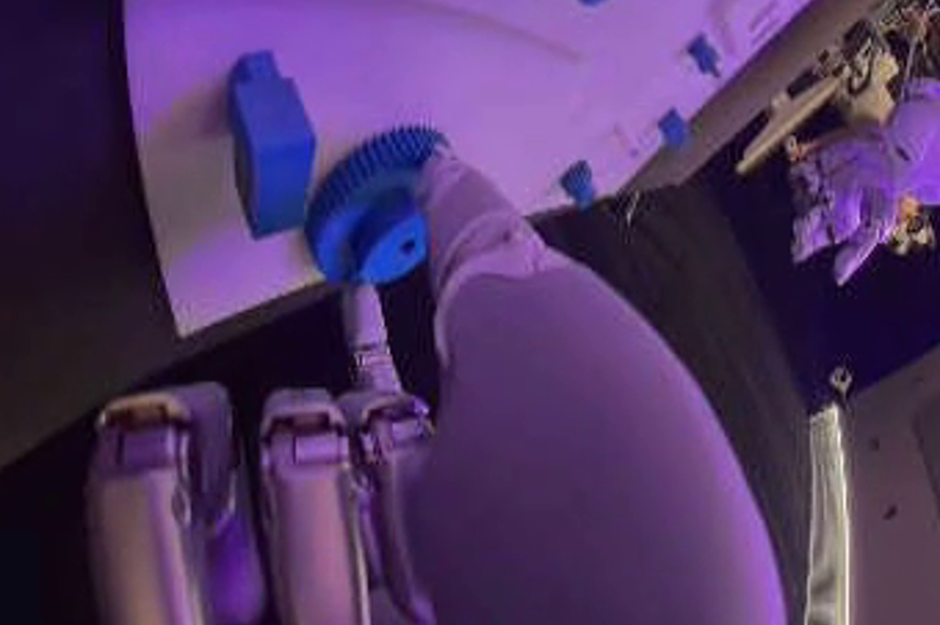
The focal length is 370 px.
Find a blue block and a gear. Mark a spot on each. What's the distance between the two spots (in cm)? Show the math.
Blue block: pixel (272, 142), depth: about 5.7 cm
Gear: pixel (371, 200), depth: about 11.5 cm
Gap in the image plane: about 1.0 cm
Depth gap = 11.5 - 5.7 = 5.8 cm
Straight-line distance = sqrt(gap in the image plane^2 + depth gap^2) = sqrt(1.0^2 + 5.8^2) = 5.9 cm
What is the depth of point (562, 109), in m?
0.162
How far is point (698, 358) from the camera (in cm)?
115.7
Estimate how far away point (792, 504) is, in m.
1.302
